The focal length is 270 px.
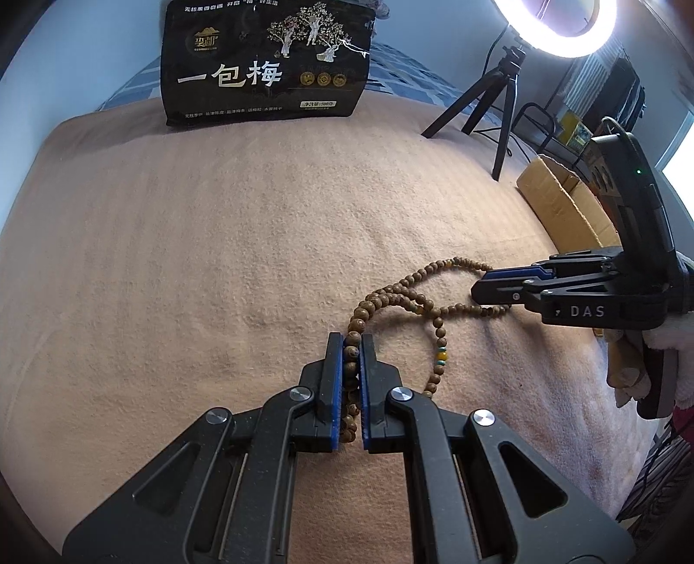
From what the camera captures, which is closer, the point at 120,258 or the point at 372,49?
the point at 120,258

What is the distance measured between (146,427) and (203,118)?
0.945 feet

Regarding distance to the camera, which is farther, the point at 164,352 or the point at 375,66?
the point at 375,66

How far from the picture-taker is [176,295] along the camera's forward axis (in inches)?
5.31

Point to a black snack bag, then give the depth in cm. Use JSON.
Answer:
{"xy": [266, 60], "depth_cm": 20.6}

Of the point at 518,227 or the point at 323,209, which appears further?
the point at 518,227

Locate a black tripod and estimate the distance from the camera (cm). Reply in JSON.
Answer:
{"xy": [505, 111], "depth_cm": 27.4}

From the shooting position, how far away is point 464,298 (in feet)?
0.612

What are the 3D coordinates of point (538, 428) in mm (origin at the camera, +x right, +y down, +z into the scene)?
(146, 118, 139)

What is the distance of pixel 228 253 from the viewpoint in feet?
0.523

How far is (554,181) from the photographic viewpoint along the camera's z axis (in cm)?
25.0

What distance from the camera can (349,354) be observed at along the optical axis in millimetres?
114

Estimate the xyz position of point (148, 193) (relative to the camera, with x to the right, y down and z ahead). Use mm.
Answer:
(-164, -66, 166)

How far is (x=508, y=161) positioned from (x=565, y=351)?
351mm

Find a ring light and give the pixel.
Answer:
(559, 26)

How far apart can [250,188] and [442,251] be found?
16.2 cm

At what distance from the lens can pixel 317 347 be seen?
143 millimetres

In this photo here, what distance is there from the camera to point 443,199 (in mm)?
249

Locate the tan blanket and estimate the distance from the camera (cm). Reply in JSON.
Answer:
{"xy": [195, 242], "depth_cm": 15.7}

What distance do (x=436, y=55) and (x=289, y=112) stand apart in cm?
161.5

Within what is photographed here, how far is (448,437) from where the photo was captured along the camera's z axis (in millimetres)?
61

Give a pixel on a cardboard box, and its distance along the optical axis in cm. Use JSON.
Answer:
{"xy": [564, 203], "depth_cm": 24.3}
